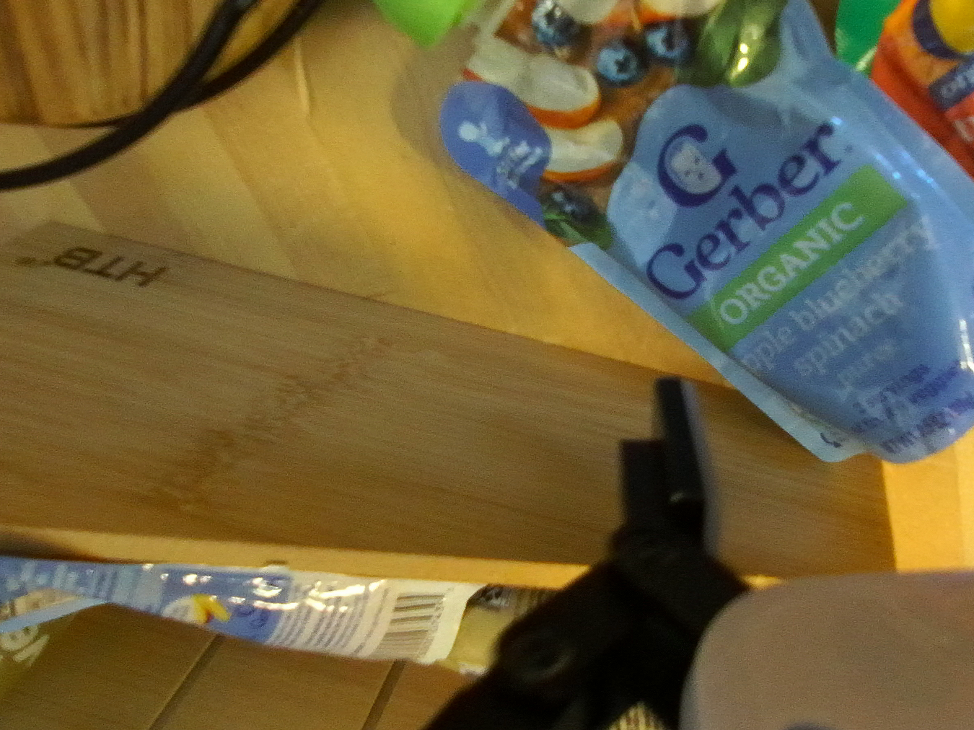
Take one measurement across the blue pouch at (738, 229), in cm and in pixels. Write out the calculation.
Real size: about 6.9 cm
Opposite edges: (656, 317), (873, 86)
Size in the image = sqrt((873 - 656)^2 + (317 - 86)^2) = 317 px
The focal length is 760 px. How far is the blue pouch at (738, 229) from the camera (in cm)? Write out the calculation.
Depth = focal length * real size / size in the image = 760 * 6.9 / 317 = 16.5 cm
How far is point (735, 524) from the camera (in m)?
0.172
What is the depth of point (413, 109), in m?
0.184
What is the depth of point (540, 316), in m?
0.211
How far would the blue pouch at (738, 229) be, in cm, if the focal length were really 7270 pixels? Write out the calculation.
Depth = focal length * real size / size in the image = 7270 * 6.9 / 317 = 158.2 cm
